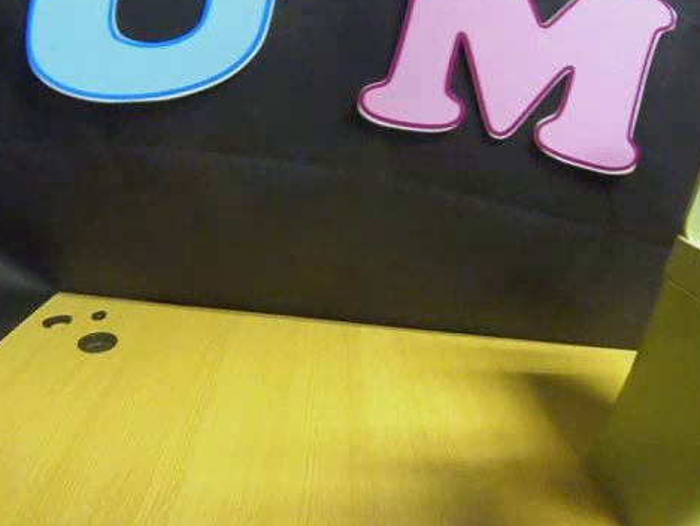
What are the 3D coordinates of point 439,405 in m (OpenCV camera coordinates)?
(0.109, 0.191, 0.541)

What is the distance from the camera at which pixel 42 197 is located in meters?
0.55

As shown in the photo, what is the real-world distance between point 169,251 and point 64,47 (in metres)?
0.34

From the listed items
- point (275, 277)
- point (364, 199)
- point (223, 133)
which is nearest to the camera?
point (223, 133)

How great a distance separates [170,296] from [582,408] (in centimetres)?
60.6

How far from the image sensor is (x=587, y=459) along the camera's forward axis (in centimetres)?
46.0

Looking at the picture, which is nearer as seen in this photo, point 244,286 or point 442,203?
point 442,203

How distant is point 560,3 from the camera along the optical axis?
0.45 meters

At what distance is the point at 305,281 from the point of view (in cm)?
64.7

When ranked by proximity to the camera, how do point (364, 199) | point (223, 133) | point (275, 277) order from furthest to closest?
point (275, 277), point (364, 199), point (223, 133)

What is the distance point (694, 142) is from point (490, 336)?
0.47m

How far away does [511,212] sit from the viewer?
0.59m

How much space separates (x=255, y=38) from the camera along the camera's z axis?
1.531 feet

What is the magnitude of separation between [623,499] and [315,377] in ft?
1.30

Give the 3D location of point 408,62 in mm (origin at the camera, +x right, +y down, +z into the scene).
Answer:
(64, -257, 491)

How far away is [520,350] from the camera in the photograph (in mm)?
716

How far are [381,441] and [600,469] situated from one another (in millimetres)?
252

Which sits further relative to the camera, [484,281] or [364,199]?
[484,281]

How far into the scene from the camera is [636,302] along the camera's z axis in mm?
653

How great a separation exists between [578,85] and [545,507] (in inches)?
20.95

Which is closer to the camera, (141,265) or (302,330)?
(141,265)

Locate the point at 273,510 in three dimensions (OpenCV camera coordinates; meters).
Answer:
(-0.065, 0.235, 0.351)

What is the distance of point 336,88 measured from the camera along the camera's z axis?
1.660 ft
